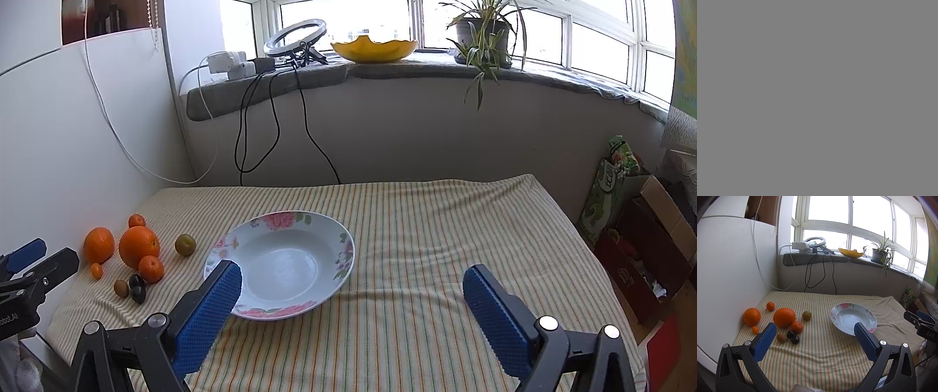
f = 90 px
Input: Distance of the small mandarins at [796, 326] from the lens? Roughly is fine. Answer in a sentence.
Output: It's about 261mm away.
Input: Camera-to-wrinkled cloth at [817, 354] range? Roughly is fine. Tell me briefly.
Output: Depth: 209mm.
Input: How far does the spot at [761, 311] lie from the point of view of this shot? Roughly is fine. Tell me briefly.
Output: About 346mm from the camera.
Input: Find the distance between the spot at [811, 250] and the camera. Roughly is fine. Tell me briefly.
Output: 556mm or so.
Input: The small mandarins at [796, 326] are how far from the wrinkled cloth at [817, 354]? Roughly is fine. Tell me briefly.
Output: ~101mm
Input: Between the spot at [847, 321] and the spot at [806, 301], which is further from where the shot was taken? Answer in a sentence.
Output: The spot at [806, 301] is further.
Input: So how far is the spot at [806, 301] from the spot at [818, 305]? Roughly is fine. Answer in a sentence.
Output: The distance is about 62mm.
